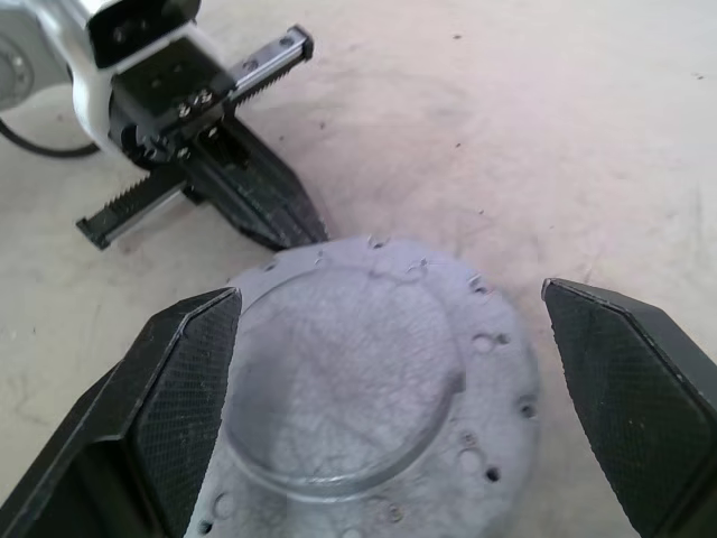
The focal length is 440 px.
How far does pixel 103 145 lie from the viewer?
17.3 cm

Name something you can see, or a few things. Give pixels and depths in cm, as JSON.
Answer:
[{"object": "raised round lid", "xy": [337, 371], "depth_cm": 10.0}]

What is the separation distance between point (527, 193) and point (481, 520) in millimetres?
131

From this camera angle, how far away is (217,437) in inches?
3.85

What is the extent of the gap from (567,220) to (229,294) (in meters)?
0.127

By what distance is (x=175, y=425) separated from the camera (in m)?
0.067

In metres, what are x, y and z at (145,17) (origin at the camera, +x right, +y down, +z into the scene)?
(-0.068, -0.081, 0.142)

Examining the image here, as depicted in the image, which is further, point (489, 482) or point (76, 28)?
point (76, 28)

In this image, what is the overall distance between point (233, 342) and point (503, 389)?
62mm

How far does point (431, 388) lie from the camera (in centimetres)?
9.5

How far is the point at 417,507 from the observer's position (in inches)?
3.23

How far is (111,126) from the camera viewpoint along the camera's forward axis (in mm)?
166

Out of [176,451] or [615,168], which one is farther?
[615,168]

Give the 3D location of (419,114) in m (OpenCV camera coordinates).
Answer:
(0.033, -0.077, 0.223)

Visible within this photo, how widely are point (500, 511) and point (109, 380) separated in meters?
0.071

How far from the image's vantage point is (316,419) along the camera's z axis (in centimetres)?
9.4

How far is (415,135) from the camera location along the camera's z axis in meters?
0.213

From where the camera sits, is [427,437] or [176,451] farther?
[427,437]
